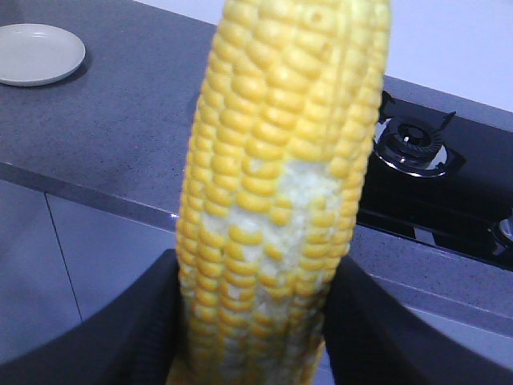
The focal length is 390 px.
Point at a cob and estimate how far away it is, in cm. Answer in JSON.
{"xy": [280, 144], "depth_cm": 8.5}
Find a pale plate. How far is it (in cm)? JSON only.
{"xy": [40, 54], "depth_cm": 72.8}
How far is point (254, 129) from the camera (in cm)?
8.5
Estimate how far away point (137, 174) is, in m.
0.596
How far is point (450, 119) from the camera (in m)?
0.855
